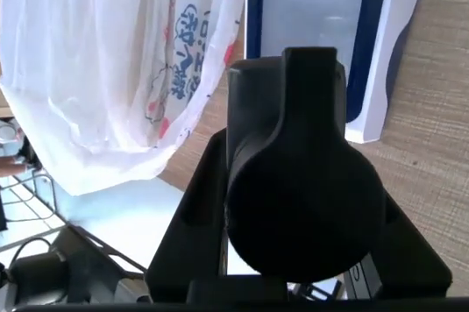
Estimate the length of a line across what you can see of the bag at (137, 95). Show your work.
True span: about 19.1 cm
Opposite edges: (4, 95), (209, 95)
Span in the image = 209 - 4 = 205 px
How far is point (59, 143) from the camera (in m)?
0.292
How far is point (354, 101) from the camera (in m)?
0.162
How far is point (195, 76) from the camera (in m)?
0.314
